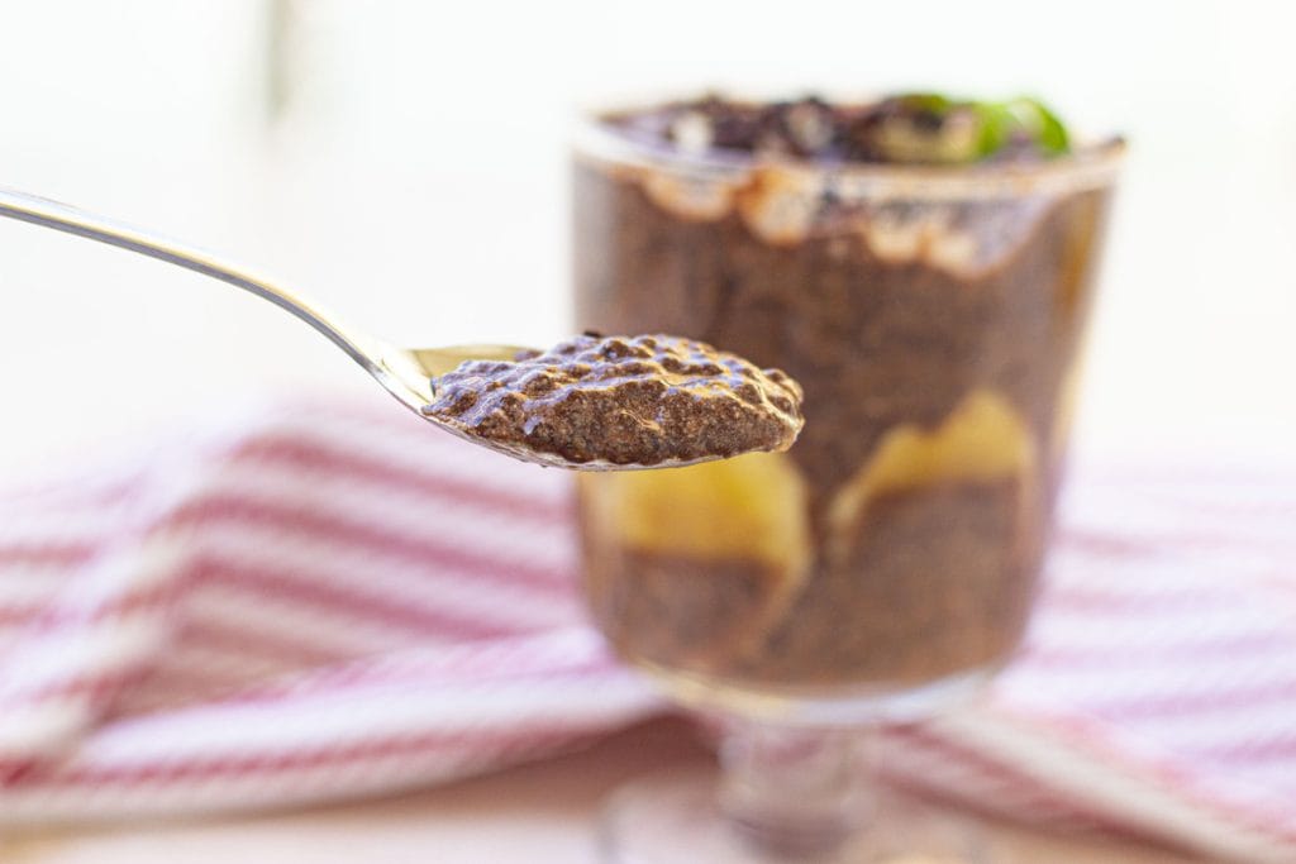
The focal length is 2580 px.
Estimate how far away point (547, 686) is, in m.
0.426
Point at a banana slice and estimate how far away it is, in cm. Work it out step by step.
Position in the image: (711, 529)
Edge pixels: (580, 480), (810, 562)
Apparent size = sqrt((810 - 580)^2 + (562 - 480)^2) = 244 px
True size ≈ 3.6 cm
Distance from the camera = focal length * true size / apparent size = 2580 * 3.6 / 244 = 38.1 cm
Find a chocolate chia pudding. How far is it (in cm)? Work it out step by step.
Position in the image: (880, 366)
Edge pixels: (803, 687), (880, 101)
Apparent size = sqrt((880 - 803)^2 + (687 - 101)^2) = 591 px
True size ≈ 8.6 cm
Distance from the camera = focal length * true size / apparent size = 2580 * 8.6 / 591 = 37.5 cm
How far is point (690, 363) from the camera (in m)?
0.325
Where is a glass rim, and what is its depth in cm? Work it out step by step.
Position in the image: (858, 173)
Edge pixels: (571, 143), (1111, 181)
Apparent size = sqrt((1111 - 571)^2 + (181 - 143)^2) = 541 px
True size ≈ 7.7 cm
Distance from the camera = focal length * true size / apparent size = 2580 * 7.7 / 541 = 36.7 cm
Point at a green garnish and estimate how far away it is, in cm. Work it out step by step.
Position in the image: (976, 128)
Edge pixels: (884, 139), (1066, 128)
Apparent size = sqrt((1066 - 884)^2 + (139 - 128)^2) = 182 px
True size ≈ 2.7 cm
Distance from the camera = focal length * true size / apparent size = 2580 * 2.7 / 182 = 38.3 cm
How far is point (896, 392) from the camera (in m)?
0.368
